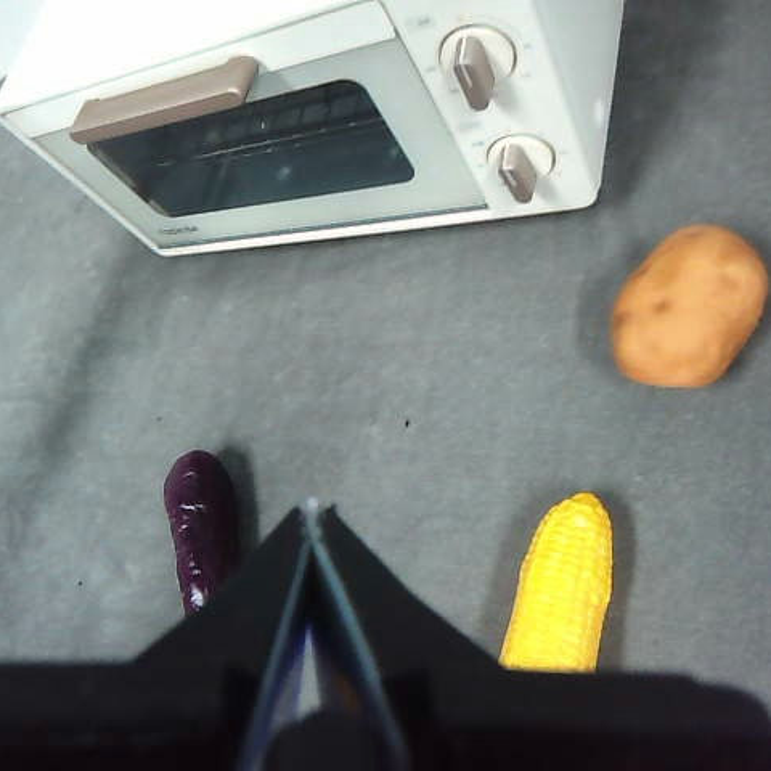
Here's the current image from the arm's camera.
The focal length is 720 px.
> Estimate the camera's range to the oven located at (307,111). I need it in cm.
About 42.7 centimetres.
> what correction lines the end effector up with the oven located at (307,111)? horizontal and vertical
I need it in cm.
0.5 centimetres to the left, 6.7 centimetres up.
